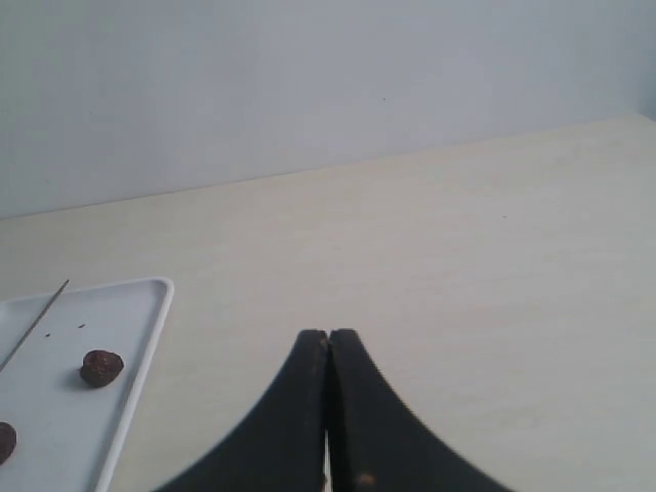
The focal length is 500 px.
Horizontal centring requires the date located at (100, 367) to move toward the right.
From the jaws, the tray located at (134, 309) is off to the left as seen in the photo.
best vertical move in the frame to get away from the date located at (100, 367): up
